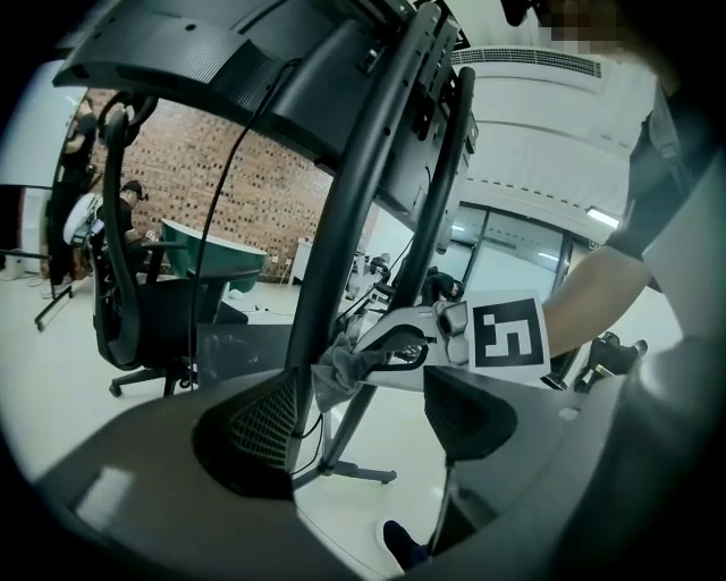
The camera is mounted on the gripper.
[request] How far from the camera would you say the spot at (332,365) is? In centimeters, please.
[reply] 17.5 centimeters.
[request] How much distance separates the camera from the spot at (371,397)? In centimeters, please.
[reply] 39.0 centimeters.
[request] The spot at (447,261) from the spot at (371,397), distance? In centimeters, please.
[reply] 353.2 centimeters.
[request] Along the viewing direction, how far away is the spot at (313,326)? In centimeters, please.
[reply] 18.2 centimeters.
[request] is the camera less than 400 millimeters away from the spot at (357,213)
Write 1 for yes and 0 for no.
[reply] 1
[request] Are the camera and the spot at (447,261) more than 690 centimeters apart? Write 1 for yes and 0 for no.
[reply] 0
